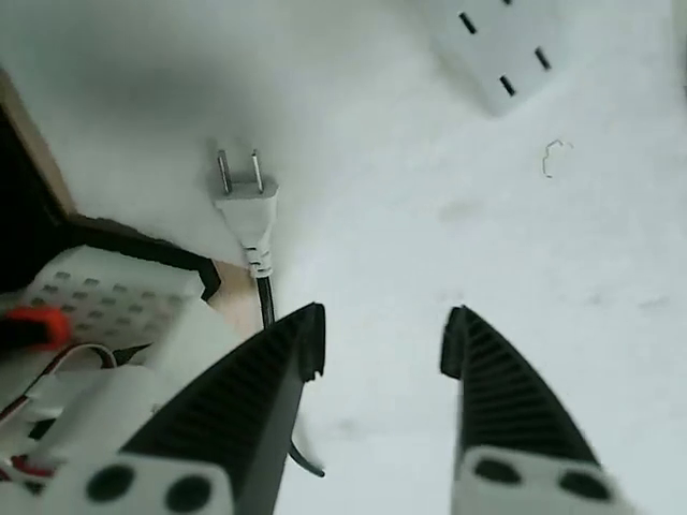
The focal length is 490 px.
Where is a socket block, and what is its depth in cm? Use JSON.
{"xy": [498, 49], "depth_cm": 17.2}
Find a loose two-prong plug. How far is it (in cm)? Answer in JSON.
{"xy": [245, 203], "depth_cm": 18.9}
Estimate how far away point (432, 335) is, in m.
0.223
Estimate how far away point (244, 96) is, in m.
0.173
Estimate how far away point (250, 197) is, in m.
0.189
